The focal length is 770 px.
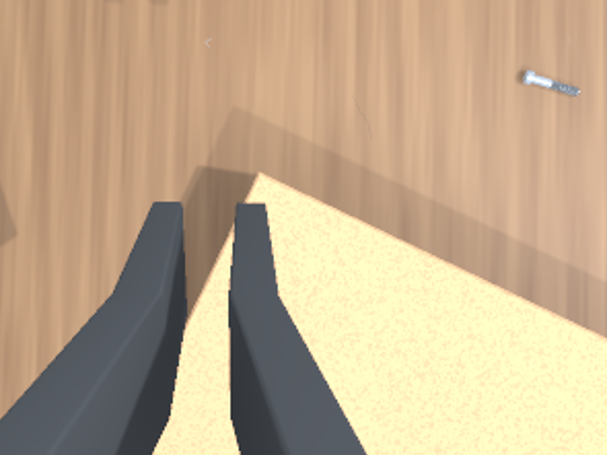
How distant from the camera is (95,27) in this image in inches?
10.26

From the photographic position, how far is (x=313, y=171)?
262mm

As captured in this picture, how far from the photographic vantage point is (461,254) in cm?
26.3

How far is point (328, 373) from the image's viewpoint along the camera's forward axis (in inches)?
9.06

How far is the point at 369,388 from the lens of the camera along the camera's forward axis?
0.230m

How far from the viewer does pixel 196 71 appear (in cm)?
26.1
